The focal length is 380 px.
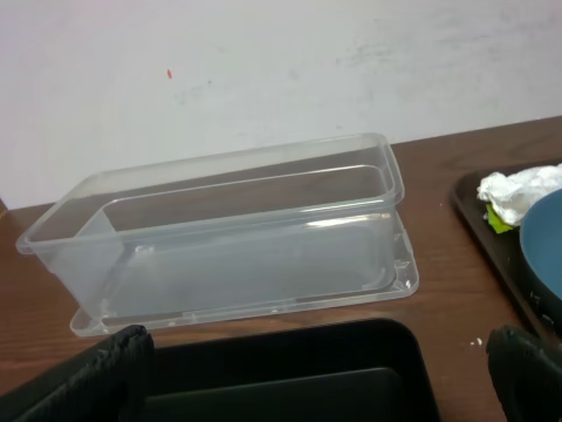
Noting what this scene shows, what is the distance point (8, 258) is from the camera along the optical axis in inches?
21.42

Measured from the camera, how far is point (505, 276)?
29.7 cm

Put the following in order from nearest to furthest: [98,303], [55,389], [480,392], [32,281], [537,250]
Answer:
[55,389] → [480,392] → [537,250] → [98,303] → [32,281]

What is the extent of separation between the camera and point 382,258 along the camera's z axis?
0.308 meters

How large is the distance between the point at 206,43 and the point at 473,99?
1.316 ft

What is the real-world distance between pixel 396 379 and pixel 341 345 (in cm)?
4.3

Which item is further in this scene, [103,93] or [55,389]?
[103,93]

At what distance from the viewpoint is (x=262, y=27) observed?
0.524 m

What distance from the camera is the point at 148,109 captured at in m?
0.590

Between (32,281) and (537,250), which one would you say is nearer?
(537,250)

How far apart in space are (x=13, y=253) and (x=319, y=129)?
46.1 centimetres

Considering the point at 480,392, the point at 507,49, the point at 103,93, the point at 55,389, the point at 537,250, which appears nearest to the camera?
the point at 55,389

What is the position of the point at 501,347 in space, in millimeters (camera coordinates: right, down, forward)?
(52, 32, 83)

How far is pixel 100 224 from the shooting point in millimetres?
413

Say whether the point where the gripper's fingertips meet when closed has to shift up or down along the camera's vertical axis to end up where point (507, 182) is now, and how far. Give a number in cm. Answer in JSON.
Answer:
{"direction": "up", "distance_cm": 6.4}

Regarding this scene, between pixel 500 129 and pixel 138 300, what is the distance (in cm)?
55.0

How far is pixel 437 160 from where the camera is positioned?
51.6 cm

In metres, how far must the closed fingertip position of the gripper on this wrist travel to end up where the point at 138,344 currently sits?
0.044

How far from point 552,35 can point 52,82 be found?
72.3 cm

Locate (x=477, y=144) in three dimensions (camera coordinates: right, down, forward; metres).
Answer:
(0.289, -0.098, 0.532)

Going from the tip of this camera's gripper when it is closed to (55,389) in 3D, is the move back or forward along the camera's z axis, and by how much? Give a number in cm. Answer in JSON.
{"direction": "back", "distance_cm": 2.5}

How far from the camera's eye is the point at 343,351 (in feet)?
0.850

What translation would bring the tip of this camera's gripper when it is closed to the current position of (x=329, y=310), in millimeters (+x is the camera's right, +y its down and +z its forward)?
(33, 51, 228)

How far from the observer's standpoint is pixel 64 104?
59.4cm

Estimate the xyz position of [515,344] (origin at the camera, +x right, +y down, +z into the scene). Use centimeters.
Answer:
(5.1, 2.9, 7.7)

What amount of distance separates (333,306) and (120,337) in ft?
0.835

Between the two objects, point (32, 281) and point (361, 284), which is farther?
point (32, 281)
